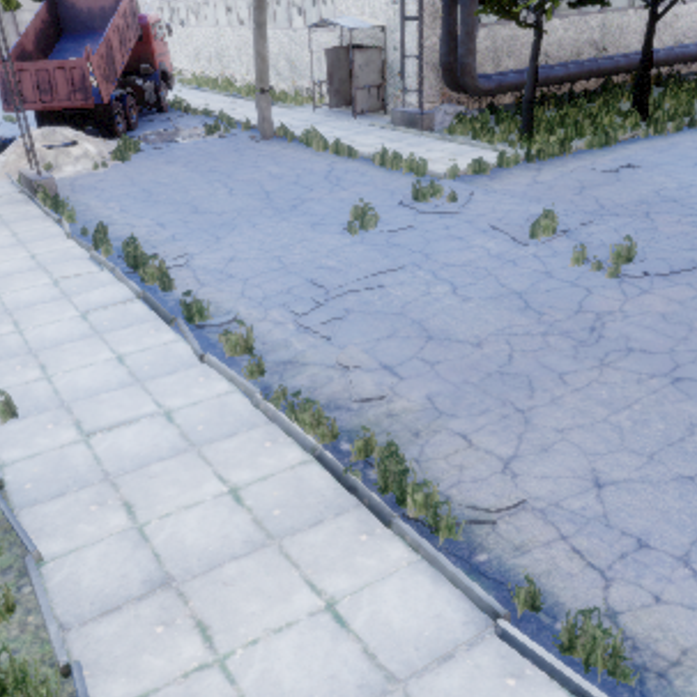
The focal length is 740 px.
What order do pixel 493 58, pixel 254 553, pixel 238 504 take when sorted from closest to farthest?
1. pixel 254 553
2. pixel 238 504
3. pixel 493 58

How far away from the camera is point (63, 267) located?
1435 cm

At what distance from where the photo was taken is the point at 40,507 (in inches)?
294

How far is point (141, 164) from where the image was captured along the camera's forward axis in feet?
75.7

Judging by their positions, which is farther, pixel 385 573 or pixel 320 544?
pixel 320 544

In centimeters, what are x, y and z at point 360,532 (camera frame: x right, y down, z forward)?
(11, 177, 683)

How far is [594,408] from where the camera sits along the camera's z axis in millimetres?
8660

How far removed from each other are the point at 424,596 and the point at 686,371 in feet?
17.3

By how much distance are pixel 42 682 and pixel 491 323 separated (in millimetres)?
7865

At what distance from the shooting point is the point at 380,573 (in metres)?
6.31

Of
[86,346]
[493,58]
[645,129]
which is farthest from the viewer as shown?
[493,58]

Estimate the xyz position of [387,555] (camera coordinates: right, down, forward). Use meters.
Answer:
(0.35, 1.90, 6.52)

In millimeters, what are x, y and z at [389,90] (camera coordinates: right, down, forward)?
(1519, -9351, 28351)

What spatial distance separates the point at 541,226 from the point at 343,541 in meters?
9.43

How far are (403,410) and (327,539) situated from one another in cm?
248

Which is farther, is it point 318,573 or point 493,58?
point 493,58

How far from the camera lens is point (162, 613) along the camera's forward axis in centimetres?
601

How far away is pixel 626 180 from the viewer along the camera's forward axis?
1799 cm

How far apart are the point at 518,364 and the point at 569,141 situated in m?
14.5

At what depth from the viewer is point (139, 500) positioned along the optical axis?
748 centimetres

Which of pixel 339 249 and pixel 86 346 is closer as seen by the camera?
pixel 86 346

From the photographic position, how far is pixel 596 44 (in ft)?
101

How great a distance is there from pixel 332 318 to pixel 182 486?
14.6ft
